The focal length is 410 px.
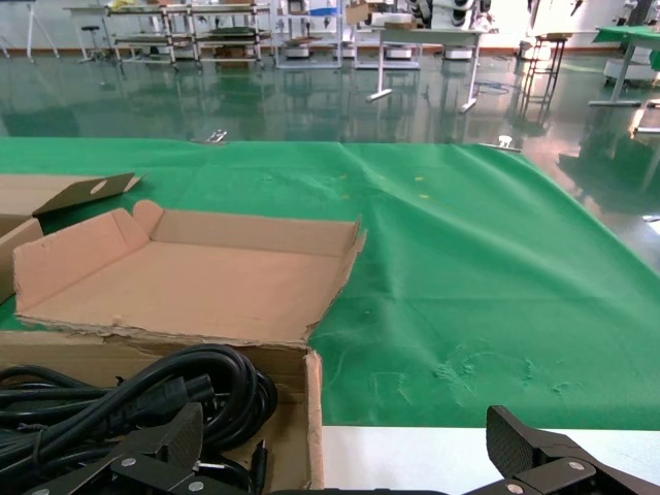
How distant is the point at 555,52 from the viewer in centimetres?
382.7

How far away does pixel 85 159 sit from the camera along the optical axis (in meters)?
0.683

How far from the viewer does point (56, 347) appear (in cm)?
28.5

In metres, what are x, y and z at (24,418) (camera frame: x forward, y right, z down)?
(0.241, -0.186, 0.102)

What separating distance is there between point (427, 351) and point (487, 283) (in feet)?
0.364

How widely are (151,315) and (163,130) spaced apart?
10.367ft

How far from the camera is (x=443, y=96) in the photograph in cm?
356.1

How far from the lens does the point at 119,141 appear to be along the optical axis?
0.751 meters

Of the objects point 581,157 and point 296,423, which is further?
point 581,157

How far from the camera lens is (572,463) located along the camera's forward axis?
10.0 cm

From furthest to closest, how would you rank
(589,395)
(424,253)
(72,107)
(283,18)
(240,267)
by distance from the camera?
(283,18) > (72,107) > (424,253) > (240,267) > (589,395)

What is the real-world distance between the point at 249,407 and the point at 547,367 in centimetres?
21.9

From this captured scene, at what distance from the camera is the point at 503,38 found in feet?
14.409

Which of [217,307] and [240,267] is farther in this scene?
[240,267]

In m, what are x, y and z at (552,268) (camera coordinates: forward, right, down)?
(0.402, 0.221, 0.019)

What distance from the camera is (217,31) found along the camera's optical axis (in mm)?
4741

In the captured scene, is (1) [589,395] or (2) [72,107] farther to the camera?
(2) [72,107]

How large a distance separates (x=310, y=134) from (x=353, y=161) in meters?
2.383

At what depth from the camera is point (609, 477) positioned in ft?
0.312

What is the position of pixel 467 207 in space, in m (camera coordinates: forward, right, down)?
(0.513, 0.172, -0.053)

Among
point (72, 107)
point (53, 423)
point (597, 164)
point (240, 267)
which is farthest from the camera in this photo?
point (72, 107)

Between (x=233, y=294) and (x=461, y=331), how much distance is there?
19.2 cm

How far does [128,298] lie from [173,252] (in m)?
0.106
